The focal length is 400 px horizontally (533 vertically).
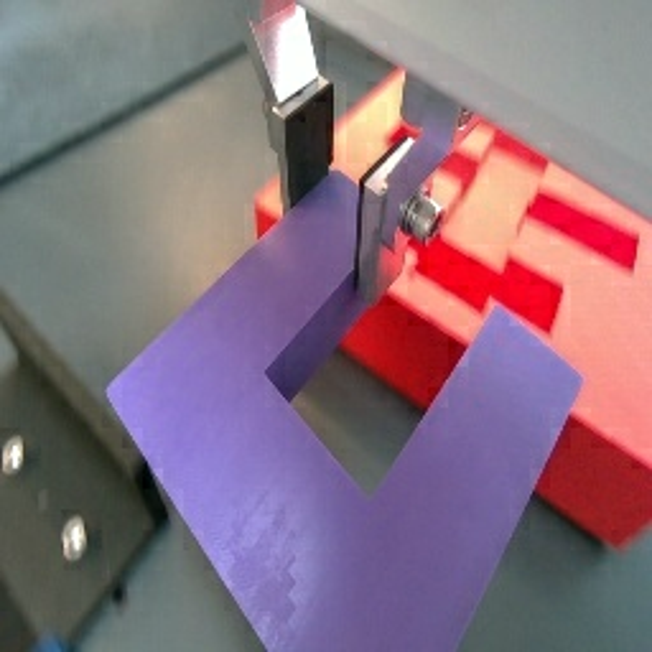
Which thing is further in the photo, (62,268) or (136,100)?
(136,100)

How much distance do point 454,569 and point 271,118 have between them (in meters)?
0.117

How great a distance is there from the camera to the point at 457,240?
244 mm

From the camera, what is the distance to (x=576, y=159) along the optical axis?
6.2cm

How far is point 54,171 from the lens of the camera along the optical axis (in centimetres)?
33.0

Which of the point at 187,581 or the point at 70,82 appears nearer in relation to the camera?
the point at 187,581

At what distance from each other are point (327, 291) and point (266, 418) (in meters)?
0.039

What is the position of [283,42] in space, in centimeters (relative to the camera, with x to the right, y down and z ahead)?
(-1.1, -6.9, 12.8)

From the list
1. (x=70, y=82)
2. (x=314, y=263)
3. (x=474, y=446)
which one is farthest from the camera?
(x=70, y=82)

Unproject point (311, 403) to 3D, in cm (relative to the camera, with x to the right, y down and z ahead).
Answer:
(-0.4, 3.4, 23.1)

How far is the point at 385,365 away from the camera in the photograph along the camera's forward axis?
0.764ft

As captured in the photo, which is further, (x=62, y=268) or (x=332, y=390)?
(x=62, y=268)

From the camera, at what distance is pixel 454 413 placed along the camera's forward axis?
0.116m

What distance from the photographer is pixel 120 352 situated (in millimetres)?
241

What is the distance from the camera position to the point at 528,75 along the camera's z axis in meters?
0.062

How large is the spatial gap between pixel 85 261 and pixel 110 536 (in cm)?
16.1

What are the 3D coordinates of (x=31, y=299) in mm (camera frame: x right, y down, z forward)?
(-188, -13, 258)

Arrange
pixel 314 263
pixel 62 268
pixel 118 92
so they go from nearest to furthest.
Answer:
pixel 314 263 < pixel 62 268 < pixel 118 92

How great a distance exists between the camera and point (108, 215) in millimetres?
306

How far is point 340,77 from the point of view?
0.452 meters

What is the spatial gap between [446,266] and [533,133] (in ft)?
0.638

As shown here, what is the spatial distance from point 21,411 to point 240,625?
14.5cm

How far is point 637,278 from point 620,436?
0.093 m
